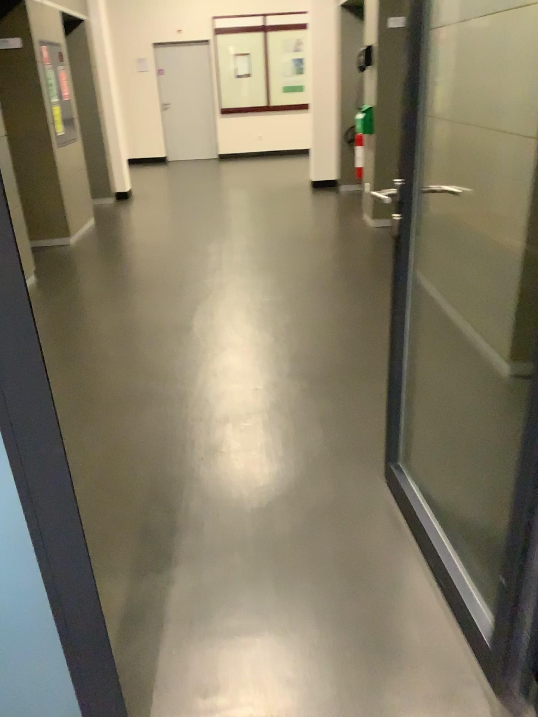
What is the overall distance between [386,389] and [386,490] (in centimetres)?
39

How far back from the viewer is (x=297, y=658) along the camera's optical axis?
5.08ft

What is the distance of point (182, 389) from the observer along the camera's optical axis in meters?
2.96

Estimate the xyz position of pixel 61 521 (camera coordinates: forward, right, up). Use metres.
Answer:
(0.99, -0.34, -0.28)

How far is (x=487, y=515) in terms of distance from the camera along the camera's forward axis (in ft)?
6.62

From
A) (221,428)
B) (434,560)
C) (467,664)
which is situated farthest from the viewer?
(221,428)

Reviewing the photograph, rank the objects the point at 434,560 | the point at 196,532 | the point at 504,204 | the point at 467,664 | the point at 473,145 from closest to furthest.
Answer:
the point at 467,664, the point at 434,560, the point at 196,532, the point at 504,204, the point at 473,145

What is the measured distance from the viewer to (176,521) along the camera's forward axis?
2.06 m

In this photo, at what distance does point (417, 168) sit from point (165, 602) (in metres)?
1.43

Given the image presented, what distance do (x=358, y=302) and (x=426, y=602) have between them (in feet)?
8.24

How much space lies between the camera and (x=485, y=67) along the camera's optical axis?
2949 millimetres

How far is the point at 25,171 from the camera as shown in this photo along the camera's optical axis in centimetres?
467

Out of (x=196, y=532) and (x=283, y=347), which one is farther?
(x=283, y=347)

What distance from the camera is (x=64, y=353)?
11.4ft

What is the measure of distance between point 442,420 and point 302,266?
7.93 feet

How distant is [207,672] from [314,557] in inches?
19.5

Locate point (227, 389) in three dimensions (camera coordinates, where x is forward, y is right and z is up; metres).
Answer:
(2.94, -0.20, -0.19)

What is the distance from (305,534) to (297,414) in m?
0.79

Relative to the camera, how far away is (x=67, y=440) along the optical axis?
2609mm

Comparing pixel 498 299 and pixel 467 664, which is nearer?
pixel 467 664

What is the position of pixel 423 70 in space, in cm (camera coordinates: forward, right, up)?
(159, 41, 75)

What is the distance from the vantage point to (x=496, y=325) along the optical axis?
9.77 feet

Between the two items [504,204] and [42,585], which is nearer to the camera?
[42,585]
